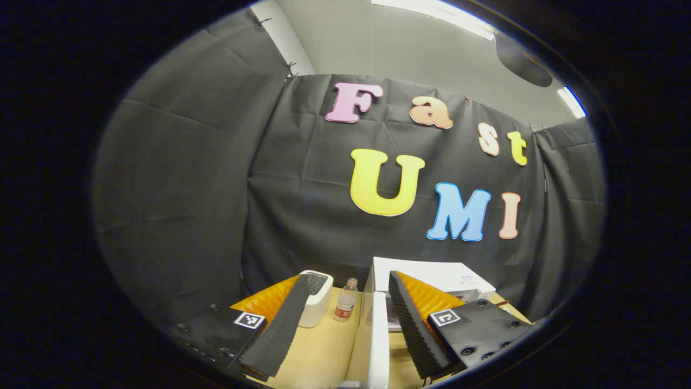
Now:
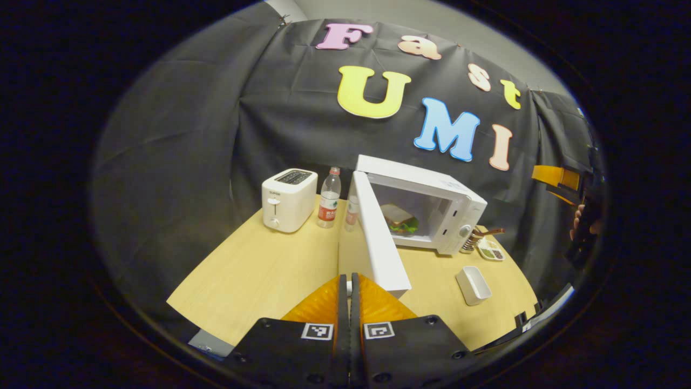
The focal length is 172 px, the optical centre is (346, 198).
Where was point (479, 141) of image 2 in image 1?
[489, 217]
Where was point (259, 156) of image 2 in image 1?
[271, 247]
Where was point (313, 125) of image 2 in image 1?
[327, 222]
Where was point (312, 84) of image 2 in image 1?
[324, 175]
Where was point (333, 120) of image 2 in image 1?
[346, 218]
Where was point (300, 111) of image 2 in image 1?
[312, 205]
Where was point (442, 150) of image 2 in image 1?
[454, 237]
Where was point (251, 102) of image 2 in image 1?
[260, 186]
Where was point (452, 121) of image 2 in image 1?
[464, 204]
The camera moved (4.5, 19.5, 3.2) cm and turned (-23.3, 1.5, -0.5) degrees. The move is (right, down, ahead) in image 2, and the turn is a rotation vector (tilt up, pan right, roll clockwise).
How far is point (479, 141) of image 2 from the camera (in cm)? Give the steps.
Match in image 1: (489, 217)
Lens distortion: too large to triangulate
Depth by eye ≈ 70.5 cm
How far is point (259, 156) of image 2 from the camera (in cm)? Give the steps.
Match in image 1: (271, 247)
Lens distortion: too large to triangulate
Depth by eye ≈ 79.0 cm
